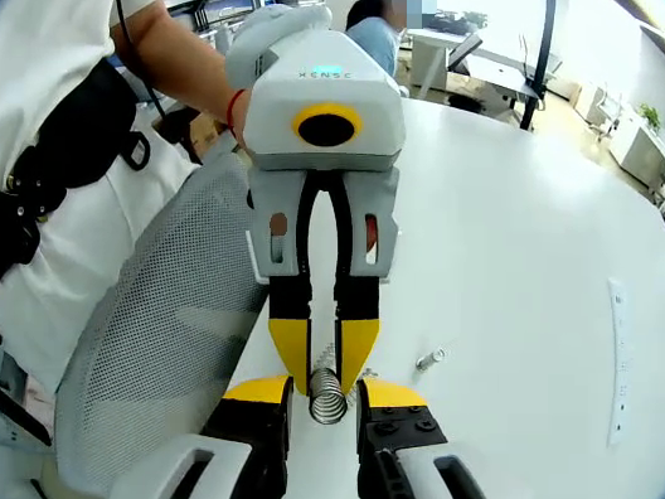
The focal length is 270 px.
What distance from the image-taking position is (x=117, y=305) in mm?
201

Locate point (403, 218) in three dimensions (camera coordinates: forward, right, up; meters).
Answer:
(0.382, 0.105, 0.045)

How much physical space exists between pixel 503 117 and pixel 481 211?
2175 millimetres

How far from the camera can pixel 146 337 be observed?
223 mm

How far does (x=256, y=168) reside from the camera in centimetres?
13.7

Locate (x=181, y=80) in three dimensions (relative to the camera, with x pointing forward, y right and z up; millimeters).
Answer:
(182, -136, 158)

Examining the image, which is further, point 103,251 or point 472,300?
point 472,300

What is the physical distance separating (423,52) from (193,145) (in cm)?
182.7

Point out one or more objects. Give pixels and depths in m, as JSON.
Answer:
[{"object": "small metal pin", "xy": [432, 359], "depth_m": 0.221}]

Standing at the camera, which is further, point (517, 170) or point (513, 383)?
point (517, 170)

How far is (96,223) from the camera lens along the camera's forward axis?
137 millimetres

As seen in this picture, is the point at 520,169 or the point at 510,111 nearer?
the point at 520,169

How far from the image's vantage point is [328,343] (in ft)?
0.946

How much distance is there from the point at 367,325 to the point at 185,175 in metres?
0.251

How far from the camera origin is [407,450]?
0.059m

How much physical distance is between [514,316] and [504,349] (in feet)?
0.160

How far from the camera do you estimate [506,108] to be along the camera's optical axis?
1.876m

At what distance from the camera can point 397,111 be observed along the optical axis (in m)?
0.092
